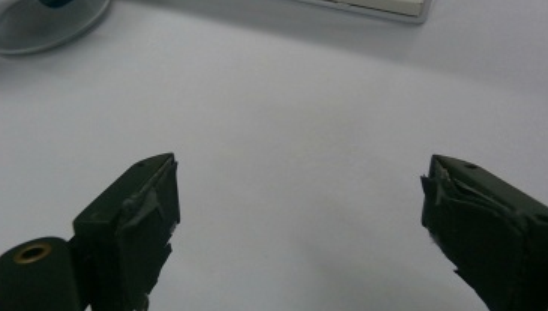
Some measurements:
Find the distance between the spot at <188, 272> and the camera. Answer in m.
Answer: 0.154 m.
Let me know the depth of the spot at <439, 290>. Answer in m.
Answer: 0.137 m.
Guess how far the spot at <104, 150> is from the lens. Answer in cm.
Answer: 20.0 cm.
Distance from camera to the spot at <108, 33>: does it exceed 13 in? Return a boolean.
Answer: False
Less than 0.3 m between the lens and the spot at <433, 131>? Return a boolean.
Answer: True
